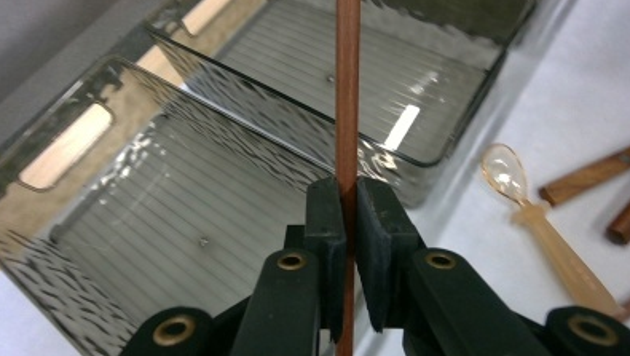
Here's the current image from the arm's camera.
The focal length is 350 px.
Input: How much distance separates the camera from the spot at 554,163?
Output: about 0.260 m
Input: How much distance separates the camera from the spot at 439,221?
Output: about 0.255 m
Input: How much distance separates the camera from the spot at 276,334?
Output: about 0.052 m
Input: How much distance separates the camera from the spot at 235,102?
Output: about 0.297 m
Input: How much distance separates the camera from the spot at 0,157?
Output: about 0.249 m
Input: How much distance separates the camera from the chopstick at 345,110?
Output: about 0.089 m
